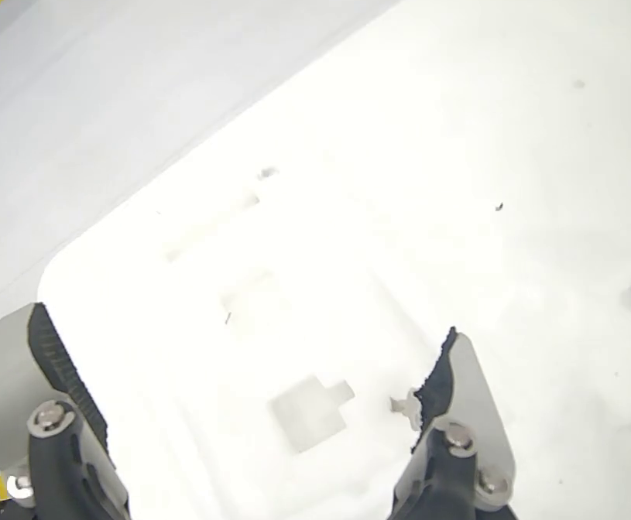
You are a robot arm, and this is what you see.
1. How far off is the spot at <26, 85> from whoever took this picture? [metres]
It's roughly 1.496 m from the lens.
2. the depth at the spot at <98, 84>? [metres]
Depth: 1.395 m.
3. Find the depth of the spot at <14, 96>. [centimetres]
The spot at <14, 96> sits about 148.8 cm away.
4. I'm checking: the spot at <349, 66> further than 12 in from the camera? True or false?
True.
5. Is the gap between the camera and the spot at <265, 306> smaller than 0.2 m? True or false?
False.
